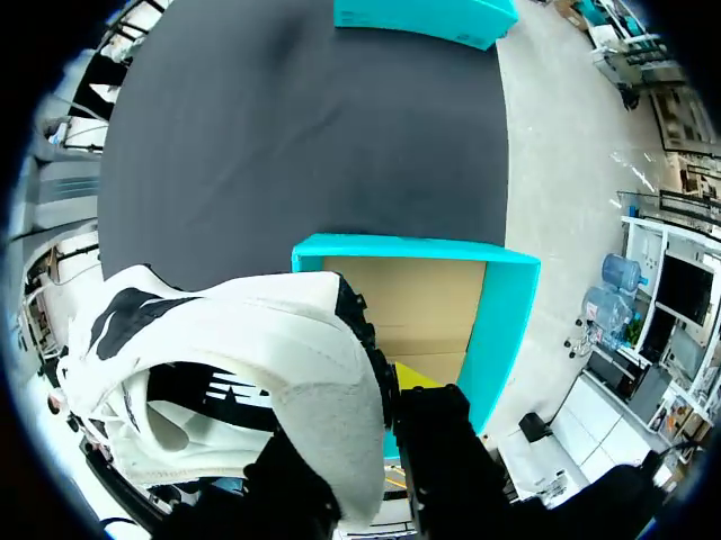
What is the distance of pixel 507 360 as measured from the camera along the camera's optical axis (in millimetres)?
301

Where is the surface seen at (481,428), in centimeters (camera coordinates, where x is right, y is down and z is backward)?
(19.0, 27.3, -33.3)

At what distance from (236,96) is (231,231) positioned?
0.25 metres

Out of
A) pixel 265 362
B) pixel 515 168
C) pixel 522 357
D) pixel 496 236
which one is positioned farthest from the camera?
pixel 522 357

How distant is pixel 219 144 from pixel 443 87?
0.40 m

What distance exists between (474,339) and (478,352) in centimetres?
2.9

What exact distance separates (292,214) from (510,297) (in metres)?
0.35

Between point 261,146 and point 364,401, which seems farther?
point 261,146

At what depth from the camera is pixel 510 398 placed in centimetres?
163.2

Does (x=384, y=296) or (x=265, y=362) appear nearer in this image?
(x=265, y=362)

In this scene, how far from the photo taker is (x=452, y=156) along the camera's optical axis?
0.34 metres

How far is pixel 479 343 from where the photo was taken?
1.290 feet

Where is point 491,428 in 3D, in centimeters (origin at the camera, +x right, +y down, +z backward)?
(110.5, 144.4, -172.8)

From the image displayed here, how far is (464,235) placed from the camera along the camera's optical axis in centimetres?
37.6

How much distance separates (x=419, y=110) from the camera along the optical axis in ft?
1.02

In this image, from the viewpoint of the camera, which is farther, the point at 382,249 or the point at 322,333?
the point at 382,249

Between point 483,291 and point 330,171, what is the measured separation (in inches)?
12.82

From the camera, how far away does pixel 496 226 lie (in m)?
0.38

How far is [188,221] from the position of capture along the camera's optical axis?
319 mm

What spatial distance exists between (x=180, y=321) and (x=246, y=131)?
0.37 m

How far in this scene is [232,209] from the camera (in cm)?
32.6

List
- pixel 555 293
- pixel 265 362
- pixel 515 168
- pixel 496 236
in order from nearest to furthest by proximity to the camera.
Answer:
1. pixel 265 362
2. pixel 496 236
3. pixel 515 168
4. pixel 555 293

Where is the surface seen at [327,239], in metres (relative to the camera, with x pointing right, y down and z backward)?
(-0.061, -0.048, -0.292)
